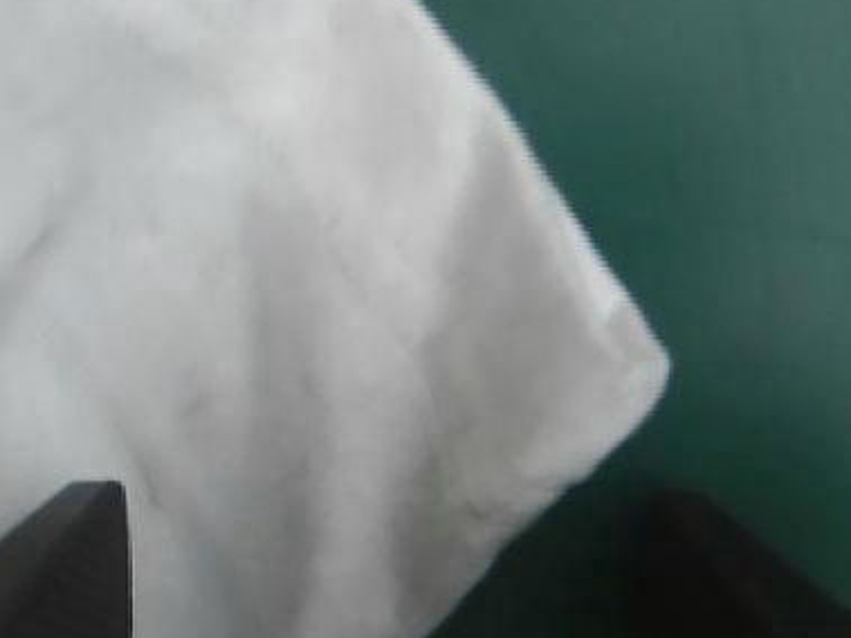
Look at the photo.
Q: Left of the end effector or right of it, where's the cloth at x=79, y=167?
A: Left.
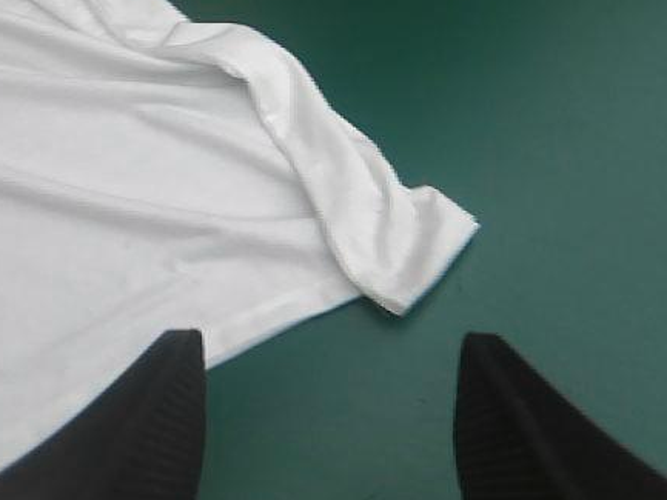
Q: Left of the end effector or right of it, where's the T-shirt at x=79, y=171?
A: Left.
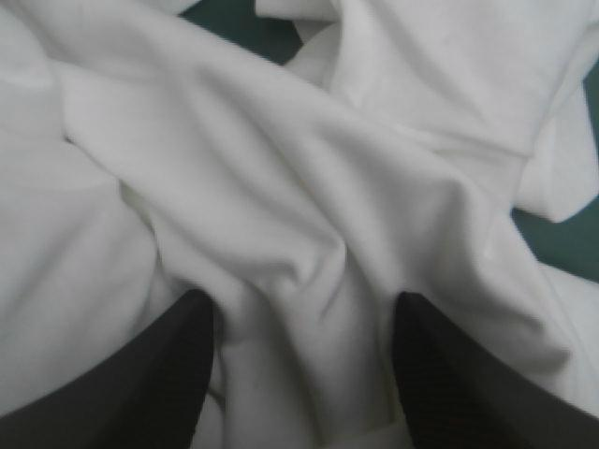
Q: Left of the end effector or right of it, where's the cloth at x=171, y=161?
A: Left.
